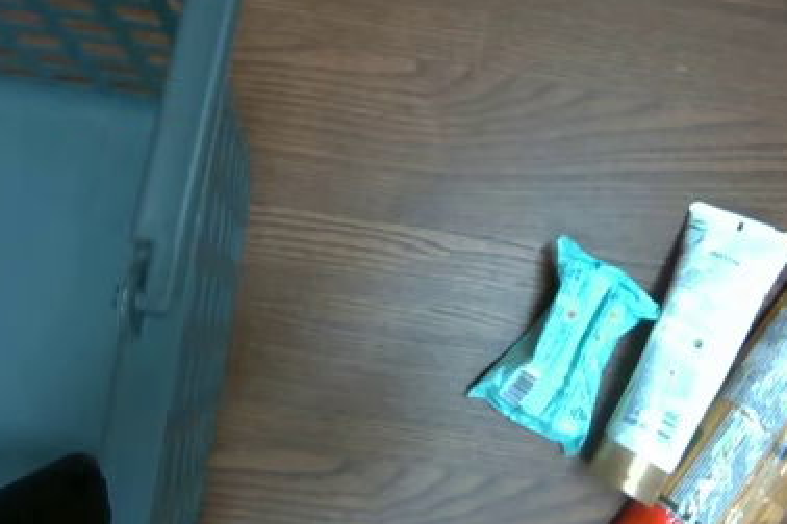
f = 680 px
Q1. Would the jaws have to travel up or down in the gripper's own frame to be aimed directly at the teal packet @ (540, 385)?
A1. It's down in the gripper's frame.

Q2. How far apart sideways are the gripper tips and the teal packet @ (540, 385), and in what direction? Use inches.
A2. From here, 2.2 inches to the right.

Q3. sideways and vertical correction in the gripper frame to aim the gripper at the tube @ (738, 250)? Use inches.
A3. Move 7.7 inches to the right and 5.2 inches down.

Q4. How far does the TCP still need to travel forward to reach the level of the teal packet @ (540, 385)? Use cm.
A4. About 28.6 centimeters along the axis.

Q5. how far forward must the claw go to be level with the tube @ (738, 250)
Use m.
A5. The tube @ (738, 250): 0.350 meters.

